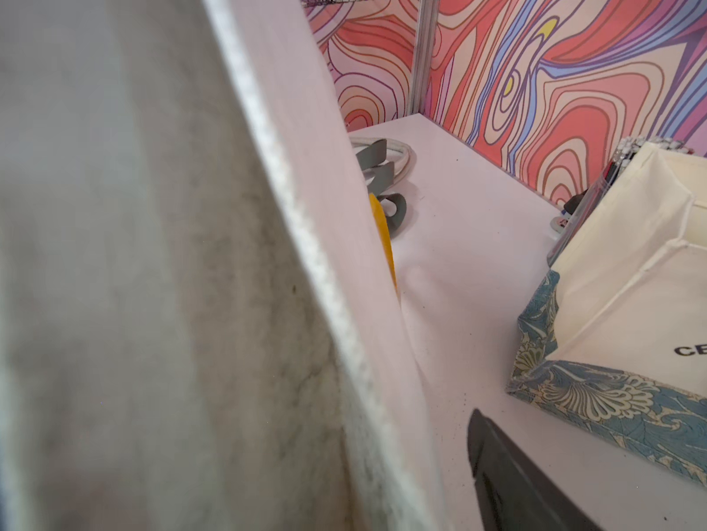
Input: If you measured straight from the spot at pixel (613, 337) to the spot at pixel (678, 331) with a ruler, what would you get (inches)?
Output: My estimate is 1.5 in.
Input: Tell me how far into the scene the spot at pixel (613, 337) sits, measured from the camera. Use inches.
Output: About 9.4 in.
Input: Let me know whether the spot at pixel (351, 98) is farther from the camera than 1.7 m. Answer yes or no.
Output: no
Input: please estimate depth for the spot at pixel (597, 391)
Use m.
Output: Close to 0.306 m.
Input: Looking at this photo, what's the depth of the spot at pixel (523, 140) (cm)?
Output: It's about 62.3 cm away.
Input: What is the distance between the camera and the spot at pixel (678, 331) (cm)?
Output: Looks like 21.7 cm.
